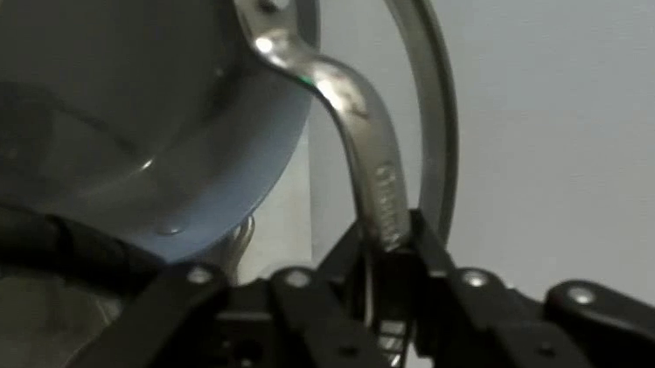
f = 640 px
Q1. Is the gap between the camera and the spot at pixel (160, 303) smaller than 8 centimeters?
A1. No.

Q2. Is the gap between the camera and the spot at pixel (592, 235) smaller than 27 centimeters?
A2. No.

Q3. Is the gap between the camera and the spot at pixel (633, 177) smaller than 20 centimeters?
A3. No.

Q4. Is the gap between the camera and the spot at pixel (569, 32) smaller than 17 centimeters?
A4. No.

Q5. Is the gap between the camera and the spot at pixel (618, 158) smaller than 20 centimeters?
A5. No.

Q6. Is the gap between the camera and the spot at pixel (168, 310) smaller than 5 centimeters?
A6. No.

